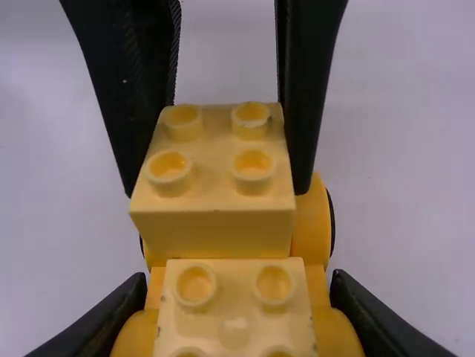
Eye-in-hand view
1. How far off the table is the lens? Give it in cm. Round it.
The camera is at 10 centimetres.
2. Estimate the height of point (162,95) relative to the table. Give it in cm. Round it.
It's 5 centimetres up.
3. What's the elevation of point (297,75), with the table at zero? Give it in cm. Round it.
Its height is 7 centimetres.
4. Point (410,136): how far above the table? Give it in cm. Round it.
Its height is 0 centimetres.
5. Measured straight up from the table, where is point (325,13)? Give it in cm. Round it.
Its height is 8 centimetres.
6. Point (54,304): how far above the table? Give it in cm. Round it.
It's 0 centimetres up.
